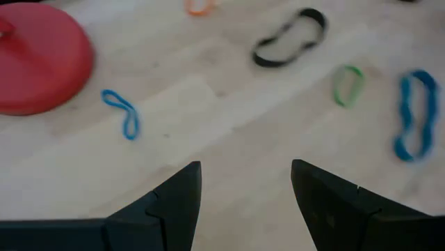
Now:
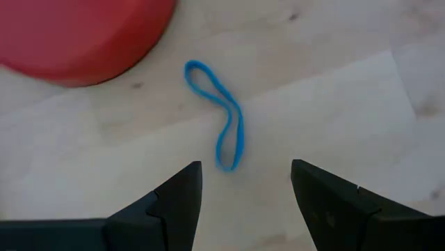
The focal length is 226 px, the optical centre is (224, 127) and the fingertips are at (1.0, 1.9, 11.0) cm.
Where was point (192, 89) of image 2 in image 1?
[106, 103]
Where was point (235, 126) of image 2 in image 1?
[133, 117]
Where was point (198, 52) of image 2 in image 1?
[108, 86]
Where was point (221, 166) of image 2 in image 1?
[127, 138]
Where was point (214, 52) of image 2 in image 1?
[117, 85]
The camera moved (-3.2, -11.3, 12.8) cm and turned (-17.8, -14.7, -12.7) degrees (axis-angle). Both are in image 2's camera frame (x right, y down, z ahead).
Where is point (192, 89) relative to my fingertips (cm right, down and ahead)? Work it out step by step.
Same point in image 1: (106, 103)
Lens distortion: small
Corrected for the turn = (106, 103) rotated by (17.8, 14.7, 12.7) degrees = (180, 13)
Parallax in y = 13 − 89 = -76 px
Pixels from centre = 13 − 127 = -114 px
Depth = (focal length × move down − pixels from centre × move ahead) ÷ parallax = (226 × (-11.3) − (-114) × 12.8) ÷ (-76) = (-2553.8 − (-1459.2)) ÷ (-76) = -1094.6 ÷ (-76) = 14.4 cm
Right of the camera = (x − centre x) × depth ÷ focal length = (192 − 224) × 14.4 ÷ 226 = -2.0 cm
Down from the camera = (y − centre y) × depth ÷ focal length = (89 − 127) × 14.4 ÷ 226 = -2.4 cm
From the fingertips = (right, down, depth) − fingertips = (-2.0, -2.4, 14.4) − (1.0, 1.9, 11.0) = (-3.0, -4.3, 3.4) cm
Would the fingertips close on that exact spot? no
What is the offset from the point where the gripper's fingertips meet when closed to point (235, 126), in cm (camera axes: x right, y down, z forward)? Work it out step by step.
Same point in image 1: (133, 117)
Lens distortion: small
Corrected for the turn = (133, 117) rotated by (17.8, 14.7, 12.7) degrees = (203, 32)
Parallax in y = 32 − 126 = -94 px
Pixels from centre = 32 − 127 = -95 px
Depth = (focal length × move down − pixels from centre × move ahead) ÷ parallax = (226 × (-11.3) − (-95) × 12.8) ÷ (-94) = (-2553.8 − (-1216)) ÷ (-94) = -1337.8 ÷ (-94) = 14.2 cm
Right of the camera = (x − centre x) × depth ÷ focal length = (235 − 224) × 14.2 ÷ 226 = 0.7 cm
Down from the camera = (y − centre y) × depth ÷ focal length = (126 − 127) × 14.2 ÷ 226 = -0.1 cm
From the fingertips = (right, down, depth) − fingertips = (0.7, -0.1, 14.2) − (1.0, 1.9, 11.0) = (-0.3, -2.0, 3.2) cm
Would the fingertips close on that exact spot? no
